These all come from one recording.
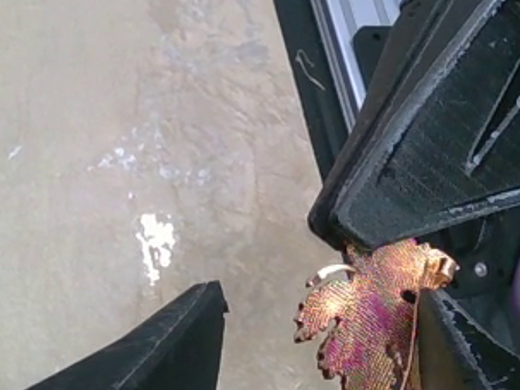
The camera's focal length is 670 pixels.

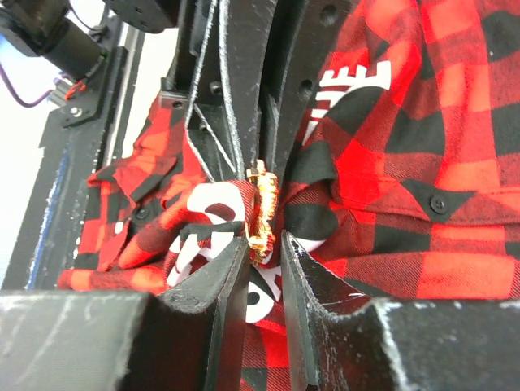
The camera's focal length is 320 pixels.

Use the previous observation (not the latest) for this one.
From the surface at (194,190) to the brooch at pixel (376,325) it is 25.9 centimeters.
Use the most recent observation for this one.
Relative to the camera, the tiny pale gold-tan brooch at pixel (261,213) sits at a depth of 14.1 centimeters.
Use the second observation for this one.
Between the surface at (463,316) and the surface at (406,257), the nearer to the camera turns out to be the surface at (463,316).
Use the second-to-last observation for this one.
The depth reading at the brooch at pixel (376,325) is 14.5 centimeters.
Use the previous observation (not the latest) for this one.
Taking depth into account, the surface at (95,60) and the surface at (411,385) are 31.3 centimeters apart.
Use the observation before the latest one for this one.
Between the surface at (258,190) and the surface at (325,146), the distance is 6.3 centimeters.
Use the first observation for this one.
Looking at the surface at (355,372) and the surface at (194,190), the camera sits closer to the surface at (355,372).
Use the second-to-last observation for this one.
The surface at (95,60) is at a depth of 40.3 centimeters.
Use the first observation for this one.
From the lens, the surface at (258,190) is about 40.8 centimeters away.
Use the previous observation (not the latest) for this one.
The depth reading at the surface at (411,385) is 14.3 centimeters.
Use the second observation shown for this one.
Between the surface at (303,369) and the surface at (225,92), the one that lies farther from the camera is the surface at (225,92).
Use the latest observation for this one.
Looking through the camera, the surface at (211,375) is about 6.9 centimeters away.
